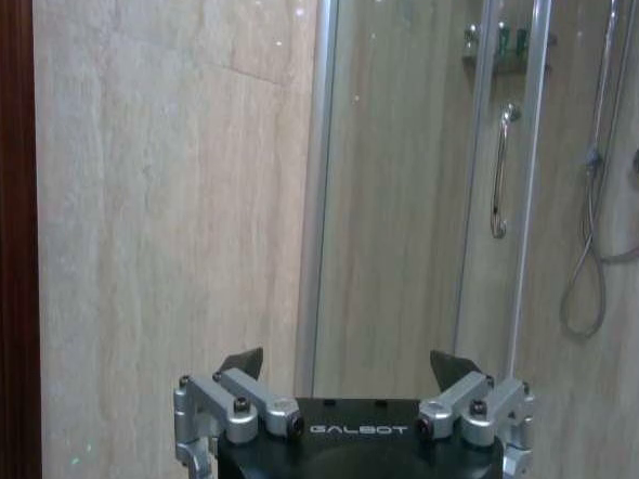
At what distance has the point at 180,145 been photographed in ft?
2.08

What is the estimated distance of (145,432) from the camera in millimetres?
647

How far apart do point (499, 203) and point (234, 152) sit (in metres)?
0.48

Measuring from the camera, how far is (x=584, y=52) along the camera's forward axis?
1.08 metres

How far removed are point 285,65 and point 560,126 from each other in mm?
933

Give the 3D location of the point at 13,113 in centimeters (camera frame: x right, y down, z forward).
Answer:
(-40.7, -12.6, 48.3)

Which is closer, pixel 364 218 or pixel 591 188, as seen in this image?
pixel 364 218

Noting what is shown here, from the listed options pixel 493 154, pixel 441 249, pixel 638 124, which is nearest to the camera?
pixel 493 154

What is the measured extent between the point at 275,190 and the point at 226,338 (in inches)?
9.93

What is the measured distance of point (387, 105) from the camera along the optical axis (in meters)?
0.69

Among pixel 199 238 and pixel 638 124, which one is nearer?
pixel 199 238

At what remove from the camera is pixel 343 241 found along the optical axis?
0.76 m

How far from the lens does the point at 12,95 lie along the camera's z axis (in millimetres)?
482

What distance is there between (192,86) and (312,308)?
0.42 m

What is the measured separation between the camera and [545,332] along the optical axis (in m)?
1.12

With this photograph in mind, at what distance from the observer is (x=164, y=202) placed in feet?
2.06

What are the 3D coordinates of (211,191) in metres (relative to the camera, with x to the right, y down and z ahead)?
(-0.203, -0.069, 0.676)

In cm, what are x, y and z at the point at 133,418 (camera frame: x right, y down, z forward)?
(-32.8, 23.8, 63.2)

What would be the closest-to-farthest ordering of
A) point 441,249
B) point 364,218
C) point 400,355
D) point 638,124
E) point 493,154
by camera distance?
1. point 493,154
2. point 441,249
3. point 400,355
4. point 364,218
5. point 638,124

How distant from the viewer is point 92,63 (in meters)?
0.55

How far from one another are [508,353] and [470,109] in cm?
29.6

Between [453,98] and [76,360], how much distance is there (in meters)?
0.69

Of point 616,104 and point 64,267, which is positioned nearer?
point 64,267
